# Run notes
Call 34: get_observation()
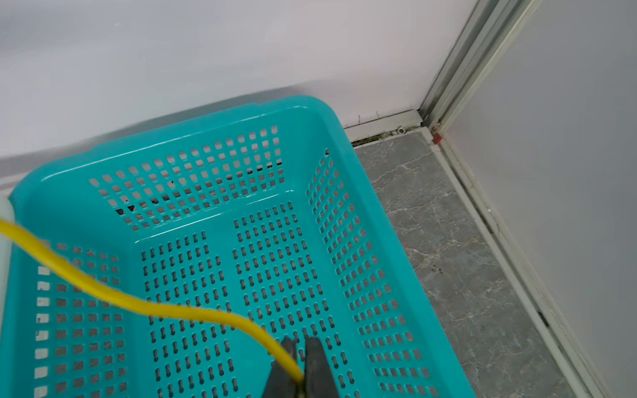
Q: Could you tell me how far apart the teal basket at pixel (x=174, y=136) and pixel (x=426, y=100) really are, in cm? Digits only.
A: 33.7
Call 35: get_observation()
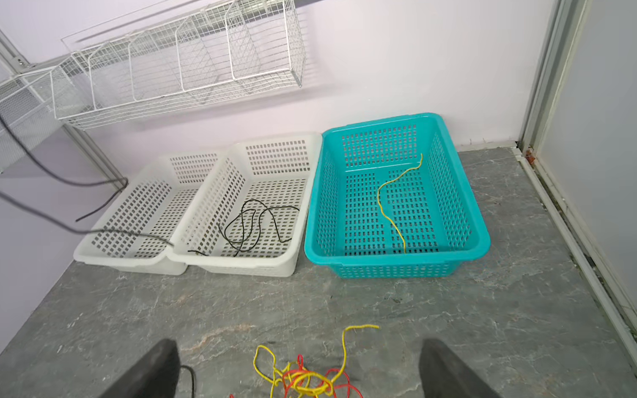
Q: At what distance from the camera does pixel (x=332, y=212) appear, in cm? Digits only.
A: 59.9
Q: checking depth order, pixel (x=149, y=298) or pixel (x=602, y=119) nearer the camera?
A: pixel (x=602, y=119)
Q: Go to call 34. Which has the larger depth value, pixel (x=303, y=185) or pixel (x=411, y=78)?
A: pixel (x=411, y=78)
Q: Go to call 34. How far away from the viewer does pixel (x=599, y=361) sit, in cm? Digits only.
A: 32.5
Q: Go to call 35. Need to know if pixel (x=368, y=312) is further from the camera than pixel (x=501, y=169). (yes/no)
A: No.
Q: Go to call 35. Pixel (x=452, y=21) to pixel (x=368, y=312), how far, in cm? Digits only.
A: 52.1
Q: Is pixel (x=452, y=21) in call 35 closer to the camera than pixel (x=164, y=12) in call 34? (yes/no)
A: No.
